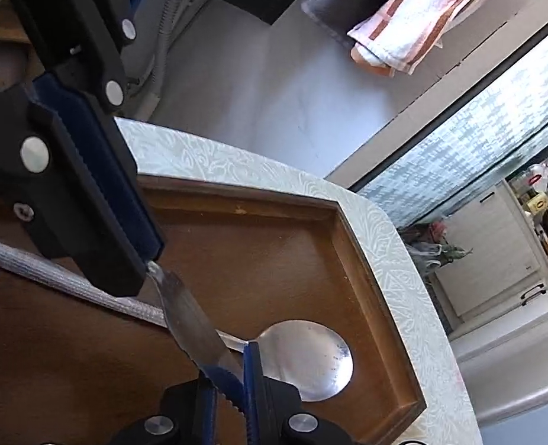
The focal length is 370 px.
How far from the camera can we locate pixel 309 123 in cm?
74.3

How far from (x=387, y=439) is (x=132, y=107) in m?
1.224

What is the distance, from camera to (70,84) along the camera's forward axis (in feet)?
0.249

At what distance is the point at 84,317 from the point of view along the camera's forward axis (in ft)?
0.441

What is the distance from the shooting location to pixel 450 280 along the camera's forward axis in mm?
1956

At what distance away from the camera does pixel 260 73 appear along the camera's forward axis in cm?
82.6

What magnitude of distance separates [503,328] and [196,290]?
1.402 metres

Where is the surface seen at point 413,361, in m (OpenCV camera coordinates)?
(0.138, 0.130, 0.314)

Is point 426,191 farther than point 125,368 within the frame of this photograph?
Yes

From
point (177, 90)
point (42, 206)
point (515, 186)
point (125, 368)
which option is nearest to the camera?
point (42, 206)

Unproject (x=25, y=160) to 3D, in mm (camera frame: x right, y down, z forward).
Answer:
(-47, -13, 58)

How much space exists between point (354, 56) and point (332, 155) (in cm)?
22.6

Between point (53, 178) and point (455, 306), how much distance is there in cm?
224.1

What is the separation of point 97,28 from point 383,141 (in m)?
0.681

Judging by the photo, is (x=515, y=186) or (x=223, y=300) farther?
(x=515, y=186)

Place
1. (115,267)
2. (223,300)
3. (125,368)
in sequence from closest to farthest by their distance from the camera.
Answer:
1. (115,267)
2. (125,368)
3. (223,300)

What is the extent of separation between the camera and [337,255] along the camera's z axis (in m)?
0.283

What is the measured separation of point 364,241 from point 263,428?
1.024 ft

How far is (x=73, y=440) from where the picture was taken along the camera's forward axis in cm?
10.4

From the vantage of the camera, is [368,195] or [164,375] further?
[368,195]

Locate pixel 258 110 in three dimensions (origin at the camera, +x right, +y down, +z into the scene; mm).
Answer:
(-33, -268, 836)

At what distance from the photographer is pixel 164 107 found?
3.583 feet

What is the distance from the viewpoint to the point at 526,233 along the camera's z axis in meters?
1.666
